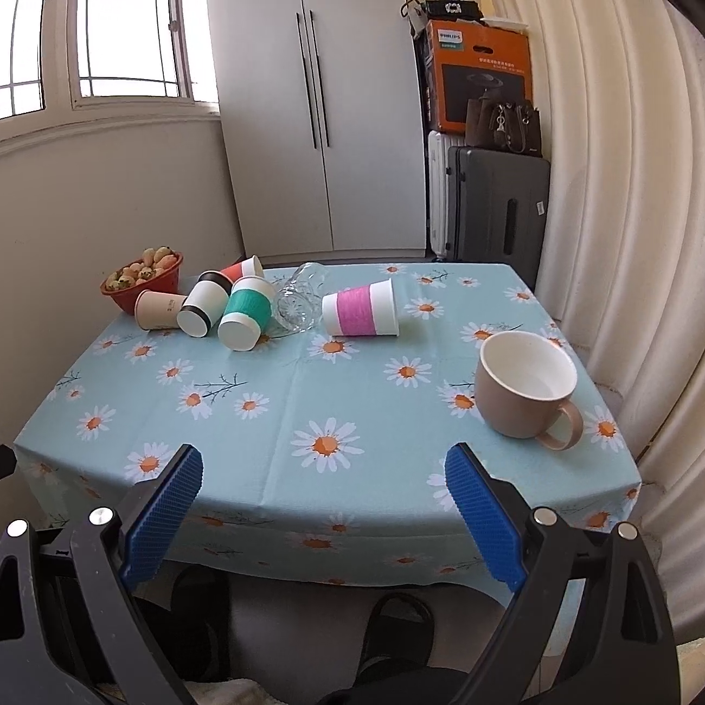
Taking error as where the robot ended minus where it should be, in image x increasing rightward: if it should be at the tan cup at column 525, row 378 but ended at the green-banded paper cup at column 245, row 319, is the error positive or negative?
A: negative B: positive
A
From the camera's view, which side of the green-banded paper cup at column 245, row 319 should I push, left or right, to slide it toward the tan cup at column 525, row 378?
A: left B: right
A
